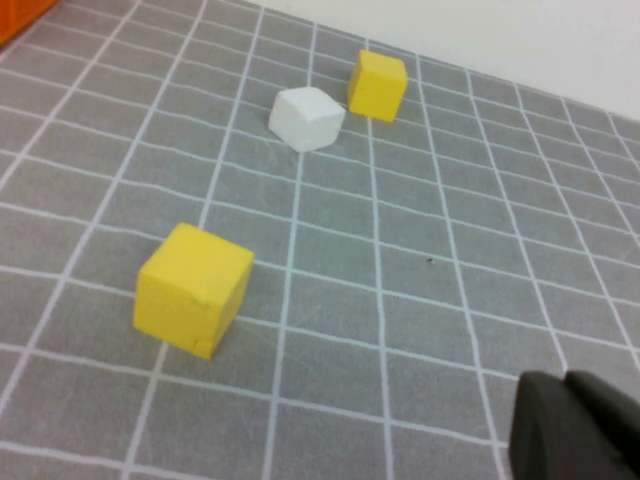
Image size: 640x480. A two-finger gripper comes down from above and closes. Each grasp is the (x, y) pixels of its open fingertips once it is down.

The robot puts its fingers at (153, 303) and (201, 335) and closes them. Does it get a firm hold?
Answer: No

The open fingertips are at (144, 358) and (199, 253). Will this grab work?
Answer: Yes

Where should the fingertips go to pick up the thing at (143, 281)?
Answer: [[128, 279], [252, 333]]

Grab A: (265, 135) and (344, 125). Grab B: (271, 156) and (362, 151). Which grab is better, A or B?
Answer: A

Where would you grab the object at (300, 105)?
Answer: [[263, 107], [343, 149]]

